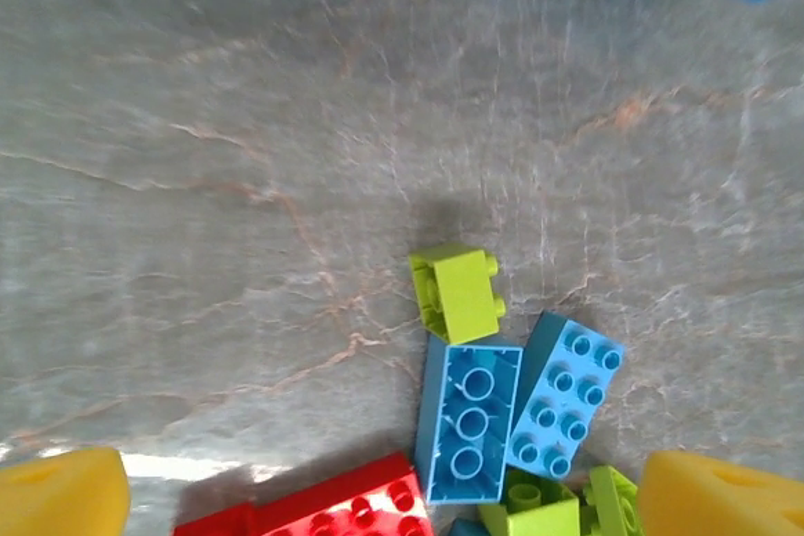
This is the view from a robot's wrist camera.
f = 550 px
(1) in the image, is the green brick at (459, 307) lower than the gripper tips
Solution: no
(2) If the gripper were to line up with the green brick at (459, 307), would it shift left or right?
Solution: right
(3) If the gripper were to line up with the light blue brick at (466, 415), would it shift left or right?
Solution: right
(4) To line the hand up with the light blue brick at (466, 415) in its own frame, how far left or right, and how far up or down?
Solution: 34 mm right, 73 mm down
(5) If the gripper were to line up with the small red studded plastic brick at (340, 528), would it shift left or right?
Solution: left
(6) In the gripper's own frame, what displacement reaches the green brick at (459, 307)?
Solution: 27 mm right, 22 mm down, 99 mm forward
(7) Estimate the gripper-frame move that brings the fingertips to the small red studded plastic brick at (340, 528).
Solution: 15 mm left, 105 mm down, 74 mm forward
